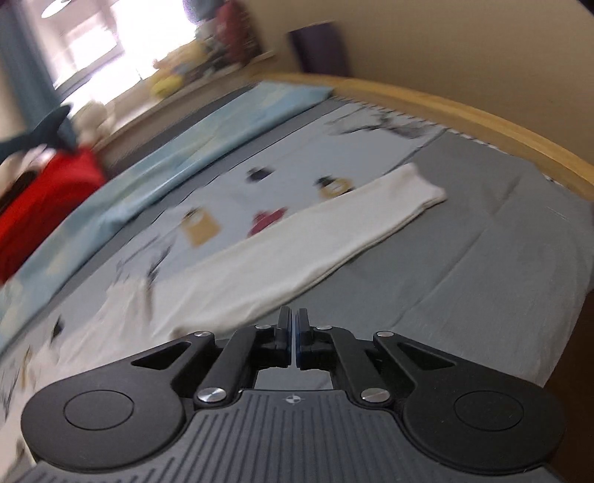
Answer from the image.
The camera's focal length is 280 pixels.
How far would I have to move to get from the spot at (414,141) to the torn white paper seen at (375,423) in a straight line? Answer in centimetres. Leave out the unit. not in this picture
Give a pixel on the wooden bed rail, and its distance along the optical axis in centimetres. (464,112), 46.3 cm
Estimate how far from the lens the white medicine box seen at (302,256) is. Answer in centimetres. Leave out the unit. not in frame
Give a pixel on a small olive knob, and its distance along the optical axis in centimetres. small olive knob not found
